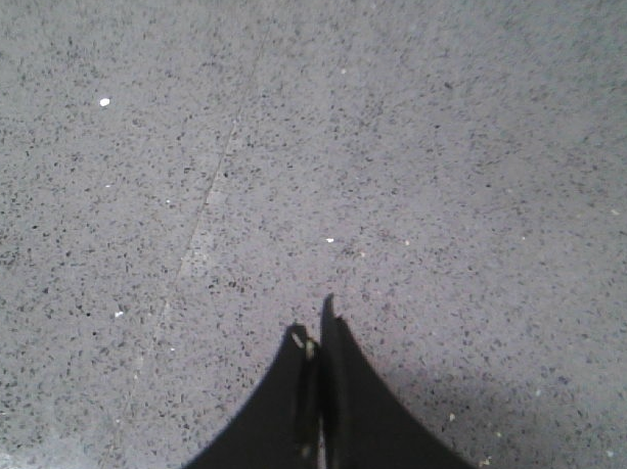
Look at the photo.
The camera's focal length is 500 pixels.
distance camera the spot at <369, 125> Somewhere near 30.6 cm.
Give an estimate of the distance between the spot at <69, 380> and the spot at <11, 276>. It comes to 6.4 cm.
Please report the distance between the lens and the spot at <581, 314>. Estimated at 26.3 cm.
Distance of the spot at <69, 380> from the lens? Its depth is about 23.5 cm.
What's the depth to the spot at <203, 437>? Approximately 22.8 cm.
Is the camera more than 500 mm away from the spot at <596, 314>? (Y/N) N
